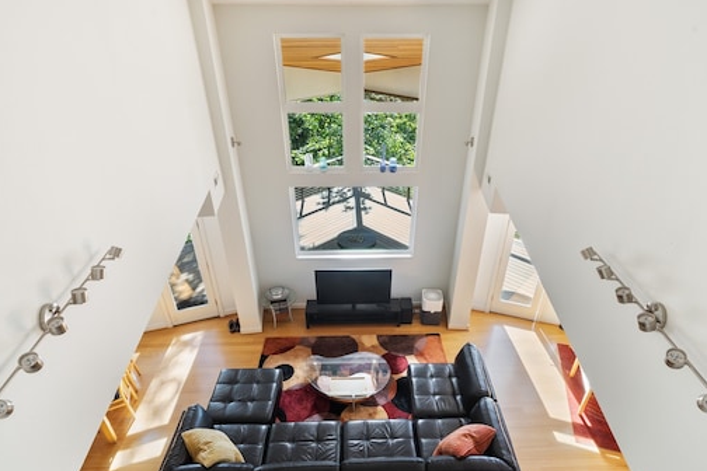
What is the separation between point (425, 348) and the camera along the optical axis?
617 centimetres

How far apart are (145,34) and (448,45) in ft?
11.3

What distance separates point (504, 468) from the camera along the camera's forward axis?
3.44m

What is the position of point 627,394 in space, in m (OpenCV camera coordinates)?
(1.34, 0.78, 1.91)

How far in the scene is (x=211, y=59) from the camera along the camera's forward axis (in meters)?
4.48

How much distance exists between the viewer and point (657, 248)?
1.72m

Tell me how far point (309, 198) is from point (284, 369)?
8.54 ft

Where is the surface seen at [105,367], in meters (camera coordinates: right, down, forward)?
(-1.35, 0.73, 2.21)

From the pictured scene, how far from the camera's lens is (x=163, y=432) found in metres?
4.82

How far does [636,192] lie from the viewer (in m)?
1.89

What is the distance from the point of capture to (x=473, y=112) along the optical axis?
17.6 ft

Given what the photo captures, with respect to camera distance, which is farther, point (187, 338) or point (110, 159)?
point (187, 338)

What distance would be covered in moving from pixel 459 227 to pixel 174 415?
15.3 ft

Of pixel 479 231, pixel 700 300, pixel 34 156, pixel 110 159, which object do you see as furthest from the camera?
pixel 479 231

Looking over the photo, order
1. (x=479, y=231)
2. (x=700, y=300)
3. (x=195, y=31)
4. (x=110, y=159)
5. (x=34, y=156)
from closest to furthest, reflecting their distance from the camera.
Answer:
(x=700, y=300) < (x=34, y=156) < (x=110, y=159) < (x=195, y=31) < (x=479, y=231)

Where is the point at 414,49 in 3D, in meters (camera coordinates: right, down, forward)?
(0.79, -2.37, 5.22)

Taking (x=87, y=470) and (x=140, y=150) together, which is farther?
(x=87, y=470)

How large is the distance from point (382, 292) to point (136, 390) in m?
3.75

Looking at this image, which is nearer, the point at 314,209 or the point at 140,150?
the point at 140,150

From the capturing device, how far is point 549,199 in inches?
114

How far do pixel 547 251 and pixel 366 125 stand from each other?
11.6ft

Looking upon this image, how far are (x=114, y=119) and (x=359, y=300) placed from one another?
4775mm

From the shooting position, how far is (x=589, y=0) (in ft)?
8.07
